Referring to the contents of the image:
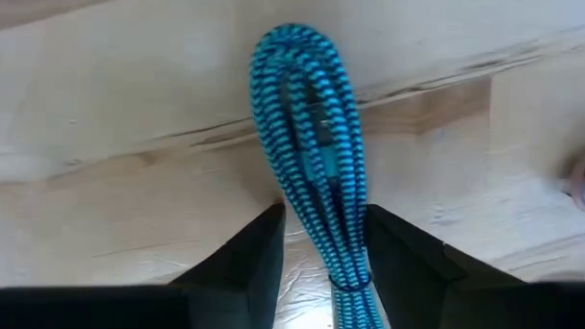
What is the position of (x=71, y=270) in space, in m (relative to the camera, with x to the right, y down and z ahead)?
(-0.072, 0.035, 0.102)

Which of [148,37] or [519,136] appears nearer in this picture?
[148,37]

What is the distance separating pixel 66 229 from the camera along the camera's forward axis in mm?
95

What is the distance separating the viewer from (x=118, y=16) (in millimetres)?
70

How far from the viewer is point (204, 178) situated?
91 millimetres

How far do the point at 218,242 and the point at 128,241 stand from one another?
0.028 m

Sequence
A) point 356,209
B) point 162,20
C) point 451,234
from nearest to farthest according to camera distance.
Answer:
point 162,20 < point 356,209 < point 451,234

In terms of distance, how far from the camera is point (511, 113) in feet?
0.297

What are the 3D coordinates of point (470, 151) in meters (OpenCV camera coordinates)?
(0.056, -0.004, 0.095)

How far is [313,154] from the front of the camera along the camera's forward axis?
3.23 inches

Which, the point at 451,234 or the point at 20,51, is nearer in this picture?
the point at 20,51

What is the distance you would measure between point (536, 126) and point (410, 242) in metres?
0.059

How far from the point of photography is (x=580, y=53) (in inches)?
3.30

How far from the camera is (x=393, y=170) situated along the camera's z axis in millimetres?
96

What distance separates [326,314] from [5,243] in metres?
0.111

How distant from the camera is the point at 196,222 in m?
0.098

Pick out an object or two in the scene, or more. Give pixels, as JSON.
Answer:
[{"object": "coiled blue braided USB cable", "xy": [302, 105]}]

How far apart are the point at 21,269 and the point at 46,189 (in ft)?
0.111
